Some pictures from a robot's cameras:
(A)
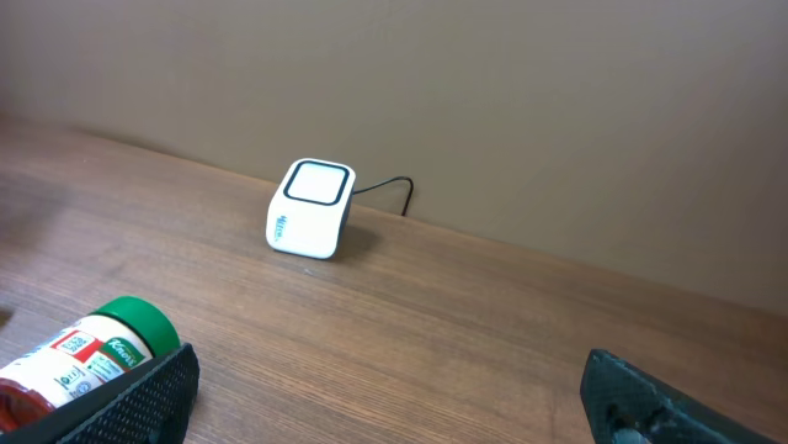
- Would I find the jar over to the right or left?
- left
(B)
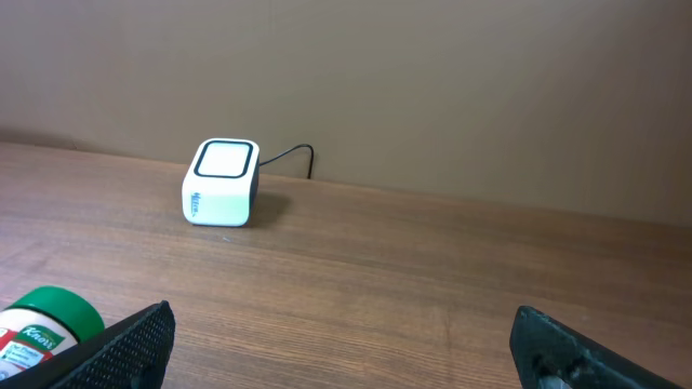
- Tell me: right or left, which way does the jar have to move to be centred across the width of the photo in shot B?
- right
